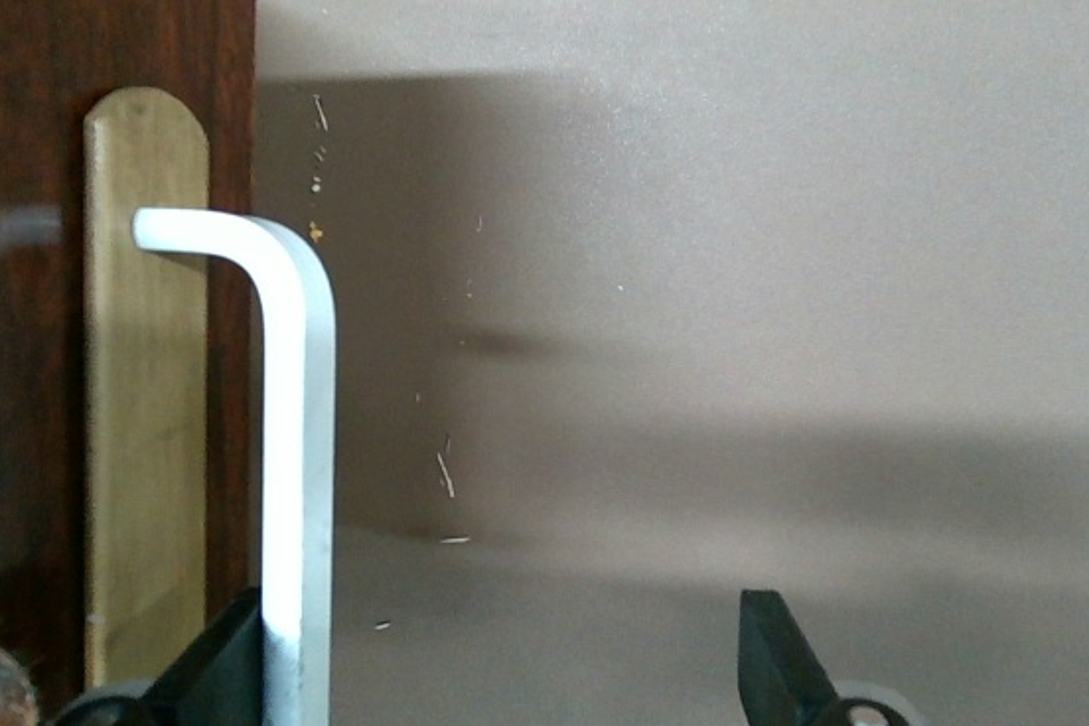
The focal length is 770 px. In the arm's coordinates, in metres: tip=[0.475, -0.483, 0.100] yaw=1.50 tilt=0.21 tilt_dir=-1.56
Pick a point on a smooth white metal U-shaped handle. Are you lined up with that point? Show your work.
Smooth white metal U-shaped handle: pixel (279, 261)
Spot straight below the gripper: (601, 460)
Offset right in the picture: about -0.030 m
Offset up in the picture: about 0.076 m
Picture right, in the arm's axes = (cos(yaw), sin(yaw)) = (cos(1.50), sin(1.50)) = (0.071, 0.997)
Picture up, in the arm's axes = (-sin(yaw), cos(yaw)) = (-0.997, 0.071)
Move = offset right * picture right + offset up * picture up = -0.030 * (0.071, 0.997) + 0.076 * (-0.997, 0.071) = (-0.078, -0.025) m
Goal = tip + move = (0.475, -0.483) + (-0.078, -0.025) = (0.397, -0.508) m
Length of the move = sqrt((-0.078)^2 + (-0.025)^2) = 0.082 m
Lined up (within 0.02 m)? 0.082 >= 0.02, so no
